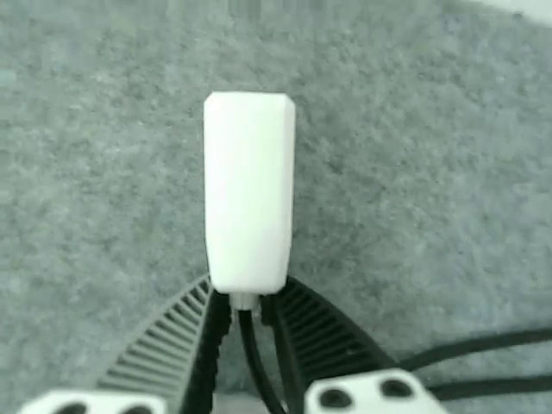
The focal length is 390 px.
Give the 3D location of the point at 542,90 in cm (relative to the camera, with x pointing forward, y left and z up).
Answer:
(19.5, -13.5, 5.9)

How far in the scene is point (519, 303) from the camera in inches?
6.45

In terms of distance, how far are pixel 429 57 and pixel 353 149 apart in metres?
0.064

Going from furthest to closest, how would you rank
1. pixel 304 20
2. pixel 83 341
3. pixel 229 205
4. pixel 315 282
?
pixel 304 20
pixel 315 282
pixel 83 341
pixel 229 205

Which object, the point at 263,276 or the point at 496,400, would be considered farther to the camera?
the point at 496,400

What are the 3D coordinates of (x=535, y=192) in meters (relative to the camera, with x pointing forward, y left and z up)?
(0.179, -0.120, 0.007)

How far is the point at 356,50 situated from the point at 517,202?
99 mm

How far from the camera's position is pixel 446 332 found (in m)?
0.153

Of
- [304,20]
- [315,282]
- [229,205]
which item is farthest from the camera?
[304,20]

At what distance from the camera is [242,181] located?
9.3 cm

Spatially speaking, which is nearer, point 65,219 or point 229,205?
point 229,205

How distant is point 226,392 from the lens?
13.1 cm

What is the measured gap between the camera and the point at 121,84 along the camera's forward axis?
14.9 centimetres

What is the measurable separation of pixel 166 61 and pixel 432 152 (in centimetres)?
11.9

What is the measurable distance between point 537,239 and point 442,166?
0.178 feet

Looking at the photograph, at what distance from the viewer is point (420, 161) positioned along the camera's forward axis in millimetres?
170

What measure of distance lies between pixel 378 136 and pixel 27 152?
0.135 m

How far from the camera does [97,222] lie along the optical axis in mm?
135

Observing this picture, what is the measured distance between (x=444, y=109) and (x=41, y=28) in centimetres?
17.0

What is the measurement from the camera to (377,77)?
175mm

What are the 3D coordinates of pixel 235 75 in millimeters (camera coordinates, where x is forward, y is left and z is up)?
(160, 16, 54)

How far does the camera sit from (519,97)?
0.191 metres

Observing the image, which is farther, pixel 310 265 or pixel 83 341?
pixel 310 265
